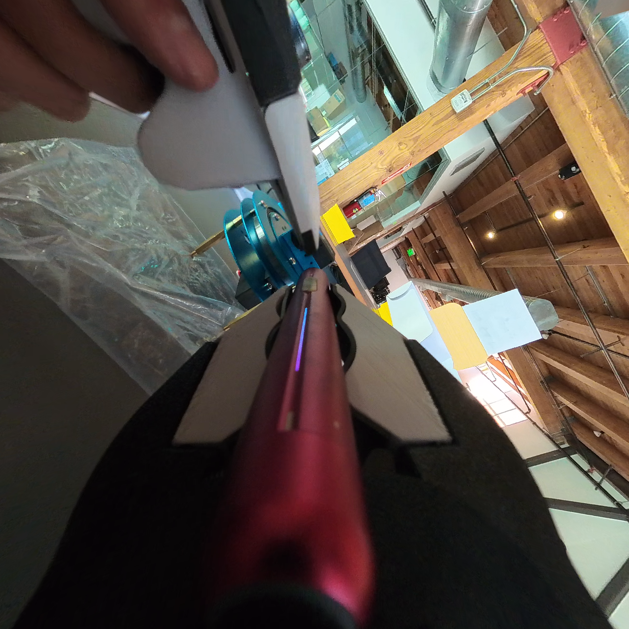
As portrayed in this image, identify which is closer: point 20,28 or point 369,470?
point 369,470

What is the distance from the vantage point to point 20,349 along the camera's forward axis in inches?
3.88

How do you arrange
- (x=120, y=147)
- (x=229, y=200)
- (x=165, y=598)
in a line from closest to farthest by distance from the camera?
(x=165, y=598) → (x=120, y=147) → (x=229, y=200)

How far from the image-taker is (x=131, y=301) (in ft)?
0.49

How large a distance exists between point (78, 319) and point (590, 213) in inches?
194.12

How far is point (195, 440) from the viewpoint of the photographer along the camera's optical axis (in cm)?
6.3

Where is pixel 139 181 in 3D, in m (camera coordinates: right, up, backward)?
(-0.137, 0.104, -0.207)

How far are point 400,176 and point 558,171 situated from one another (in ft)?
5.82

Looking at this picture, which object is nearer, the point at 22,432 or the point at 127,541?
the point at 127,541

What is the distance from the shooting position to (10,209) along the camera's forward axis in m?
0.12

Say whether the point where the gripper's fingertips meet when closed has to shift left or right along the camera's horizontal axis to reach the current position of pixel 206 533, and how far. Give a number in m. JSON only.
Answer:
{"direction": "left", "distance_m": 0.018}

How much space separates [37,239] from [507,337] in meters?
1.47

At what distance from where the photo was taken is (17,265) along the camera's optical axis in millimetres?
111

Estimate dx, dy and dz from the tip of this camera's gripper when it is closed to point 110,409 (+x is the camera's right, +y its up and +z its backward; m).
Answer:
(-0.088, -0.057, 0.037)

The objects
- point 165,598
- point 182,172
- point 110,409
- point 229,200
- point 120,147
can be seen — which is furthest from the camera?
point 229,200

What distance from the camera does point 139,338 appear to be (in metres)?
0.14

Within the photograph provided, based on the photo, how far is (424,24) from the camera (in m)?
3.38

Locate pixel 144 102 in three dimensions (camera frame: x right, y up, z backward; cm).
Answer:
(-6.4, 8.0, -9.9)

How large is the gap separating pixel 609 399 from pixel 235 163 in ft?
24.04

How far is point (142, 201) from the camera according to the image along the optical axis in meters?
0.20

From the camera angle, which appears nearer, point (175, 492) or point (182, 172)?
point (175, 492)

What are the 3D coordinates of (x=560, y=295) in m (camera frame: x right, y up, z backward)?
(4.377, 0.347, -4.704)

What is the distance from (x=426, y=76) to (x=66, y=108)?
480.7cm

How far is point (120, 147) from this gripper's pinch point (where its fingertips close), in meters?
0.20

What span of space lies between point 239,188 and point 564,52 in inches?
121.40

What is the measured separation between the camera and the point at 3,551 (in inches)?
2.94

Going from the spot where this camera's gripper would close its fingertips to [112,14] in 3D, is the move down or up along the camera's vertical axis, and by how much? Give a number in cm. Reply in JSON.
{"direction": "up", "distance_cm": 6.9}
